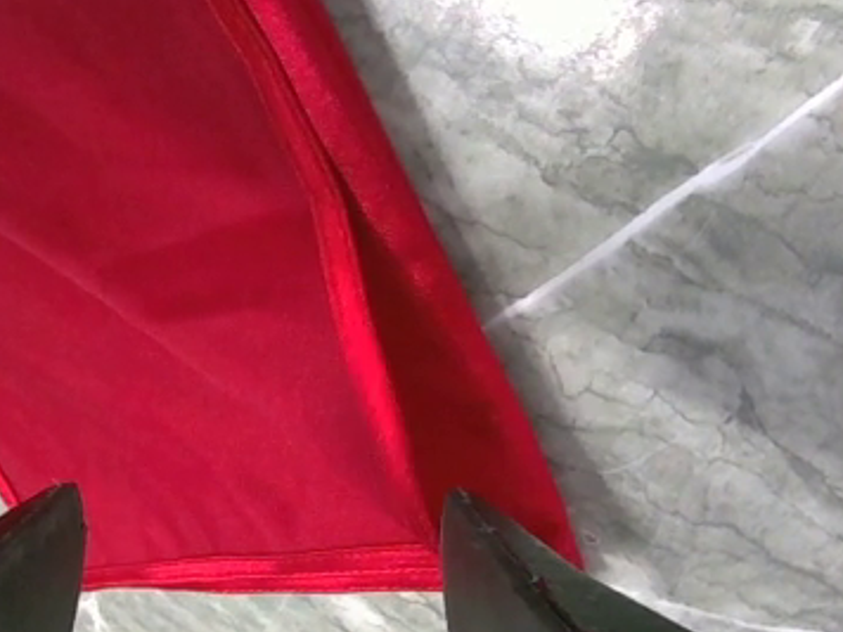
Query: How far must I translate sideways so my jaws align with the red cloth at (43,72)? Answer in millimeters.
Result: The left-right offset of the red cloth at (43,72) with respect to the end effector is 53 millimeters to the left.
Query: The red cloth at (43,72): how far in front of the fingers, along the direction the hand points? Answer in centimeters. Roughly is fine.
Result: The gripper's remaining advance to be level with the red cloth at (43,72) is 11 centimeters.
